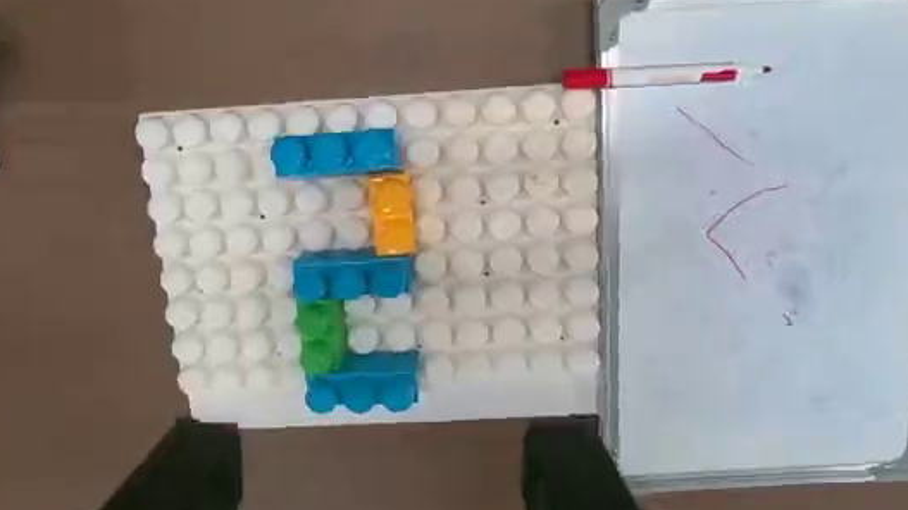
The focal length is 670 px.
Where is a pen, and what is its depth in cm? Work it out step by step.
Position in the image: (664, 76)
Edge pixels: (562, 79), (770, 72)
Span in pixels = √((770 − 562)² + (79 − 72)²) = 208 px
Real span ≈ 16.9 cm
Distance = focal length × real span ÷ span in pixels = 670 × 16.9 ÷ 208 = 54.4 cm
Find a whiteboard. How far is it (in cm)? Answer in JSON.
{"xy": [838, 321], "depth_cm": 57.5}
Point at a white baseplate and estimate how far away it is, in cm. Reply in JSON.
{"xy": [510, 235], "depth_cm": 55.0}
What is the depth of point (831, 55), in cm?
52.4
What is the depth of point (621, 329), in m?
0.58
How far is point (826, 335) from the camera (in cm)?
57.8
